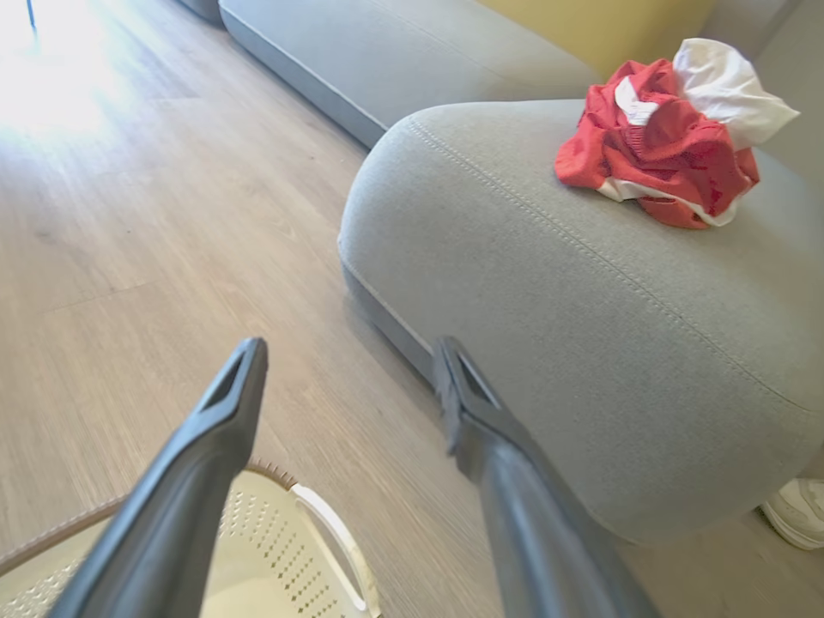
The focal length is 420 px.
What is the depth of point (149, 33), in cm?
128.3
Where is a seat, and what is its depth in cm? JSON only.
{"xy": [589, 301], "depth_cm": 39.7}
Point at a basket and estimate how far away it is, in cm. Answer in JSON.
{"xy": [271, 549], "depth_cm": 40.8}
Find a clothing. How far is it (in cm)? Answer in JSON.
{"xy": [663, 146], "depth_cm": 38.6}
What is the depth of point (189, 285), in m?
0.666
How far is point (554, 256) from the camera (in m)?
0.413
